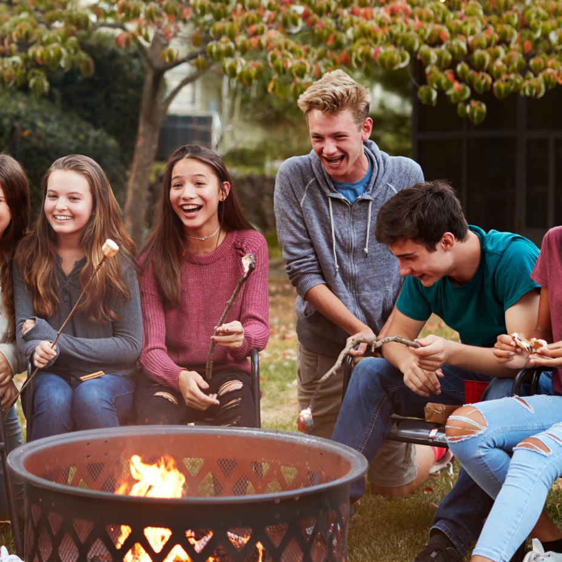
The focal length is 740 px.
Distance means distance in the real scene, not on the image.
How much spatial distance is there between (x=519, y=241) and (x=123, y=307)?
5.17 ft

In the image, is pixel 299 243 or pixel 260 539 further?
pixel 299 243

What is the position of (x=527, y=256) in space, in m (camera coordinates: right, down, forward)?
(0.91, -0.09, 2.73)

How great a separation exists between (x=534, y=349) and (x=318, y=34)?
5011mm

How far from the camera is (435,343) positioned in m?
2.56

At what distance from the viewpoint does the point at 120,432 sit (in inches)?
85.0

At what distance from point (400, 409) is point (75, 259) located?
4.79 feet

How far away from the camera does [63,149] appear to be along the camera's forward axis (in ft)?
31.9

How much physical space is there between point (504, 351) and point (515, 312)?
234mm

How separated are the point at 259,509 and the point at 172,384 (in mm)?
1372

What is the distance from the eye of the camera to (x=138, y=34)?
706 centimetres

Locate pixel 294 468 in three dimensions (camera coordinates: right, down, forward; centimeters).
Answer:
(4, 54, 213)

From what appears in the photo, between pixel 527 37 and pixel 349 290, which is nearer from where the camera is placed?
pixel 349 290

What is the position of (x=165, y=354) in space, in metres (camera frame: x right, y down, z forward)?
(-0.47, 0.30, 3.03)

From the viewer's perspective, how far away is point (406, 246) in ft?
8.43

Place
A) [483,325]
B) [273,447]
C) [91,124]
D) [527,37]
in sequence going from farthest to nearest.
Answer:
1. [91,124]
2. [527,37]
3. [483,325]
4. [273,447]

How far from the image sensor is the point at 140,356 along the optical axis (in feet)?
10.0

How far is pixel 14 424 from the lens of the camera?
3.12 meters

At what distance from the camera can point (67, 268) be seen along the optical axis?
10.1 ft

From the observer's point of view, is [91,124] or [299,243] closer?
[299,243]

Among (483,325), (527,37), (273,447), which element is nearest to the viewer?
(273,447)

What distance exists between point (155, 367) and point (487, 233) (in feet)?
4.57

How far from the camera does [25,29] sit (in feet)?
22.6
